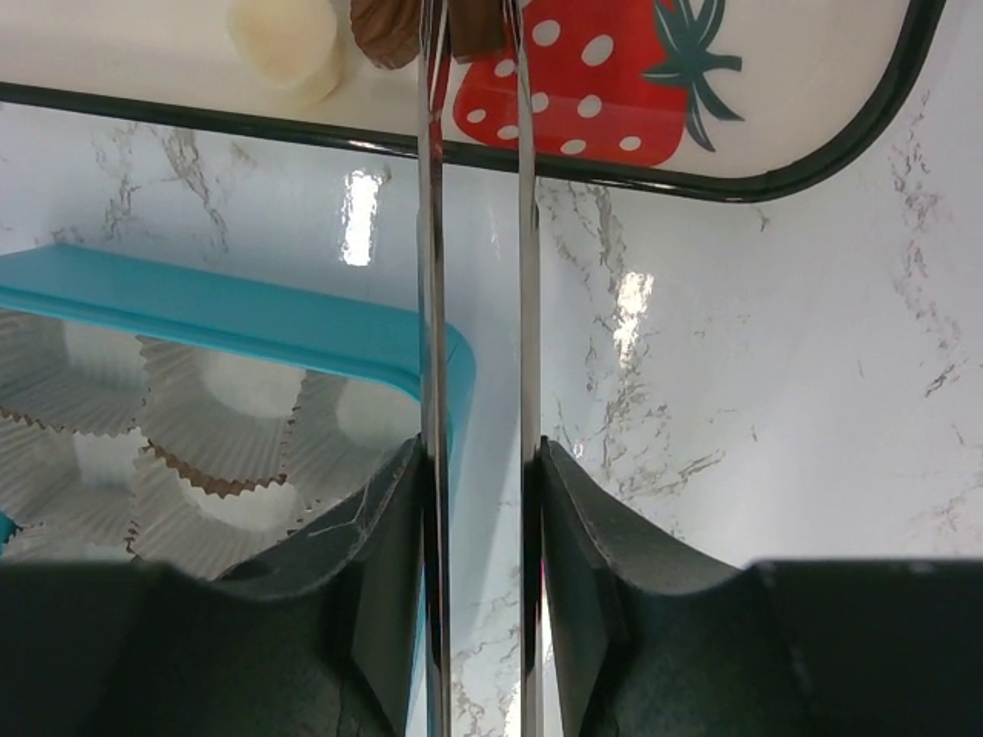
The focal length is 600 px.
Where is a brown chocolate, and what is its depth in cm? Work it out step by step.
Location: (384, 23)
Edge pixels: (354, 34), (418, 34)
Span in pixels = 418 - 354 = 64 px
Actual span ≈ 1.9 cm
Depth = focal length · actual span / span in pixels = 600 · 1.9 / 64 = 17.8 cm
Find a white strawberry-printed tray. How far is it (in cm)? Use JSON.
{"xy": [714, 95], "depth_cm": 18.2}
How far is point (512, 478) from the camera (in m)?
0.24
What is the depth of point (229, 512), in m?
0.26
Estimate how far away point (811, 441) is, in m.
0.22
